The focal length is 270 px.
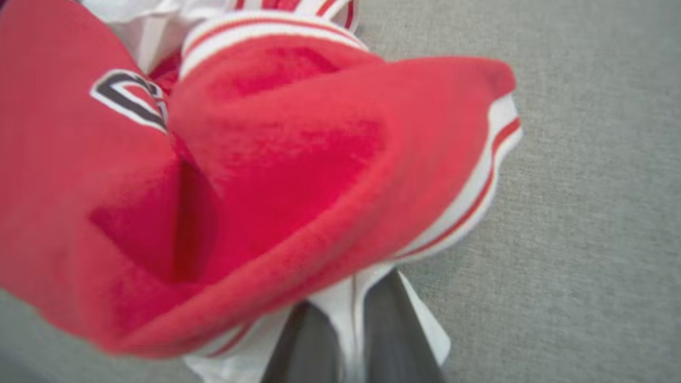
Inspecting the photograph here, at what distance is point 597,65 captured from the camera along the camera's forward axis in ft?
0.43

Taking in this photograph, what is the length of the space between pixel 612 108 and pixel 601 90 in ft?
0.04

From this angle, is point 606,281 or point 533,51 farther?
point 533,51

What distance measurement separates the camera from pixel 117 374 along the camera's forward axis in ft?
0.36

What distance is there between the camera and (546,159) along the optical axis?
0.370 ft

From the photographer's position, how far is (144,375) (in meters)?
0.11

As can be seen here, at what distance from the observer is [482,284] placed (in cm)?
9.9

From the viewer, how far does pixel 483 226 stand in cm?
10.6

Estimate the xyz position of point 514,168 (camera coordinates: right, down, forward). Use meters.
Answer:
(0.075, -0.010, 0.113)

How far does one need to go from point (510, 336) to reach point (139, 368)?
145mm

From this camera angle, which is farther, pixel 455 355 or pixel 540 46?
pixel 540 46

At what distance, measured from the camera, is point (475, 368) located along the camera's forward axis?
3.57 inches

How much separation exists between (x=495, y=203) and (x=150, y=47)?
0.18 m

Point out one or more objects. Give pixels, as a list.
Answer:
- garment (299,181)

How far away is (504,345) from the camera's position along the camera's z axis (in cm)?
9.1

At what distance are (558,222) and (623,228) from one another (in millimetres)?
25

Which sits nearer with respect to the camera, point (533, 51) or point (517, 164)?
point (517, 164)

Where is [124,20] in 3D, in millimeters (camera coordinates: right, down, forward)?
(-101, -80, 120)
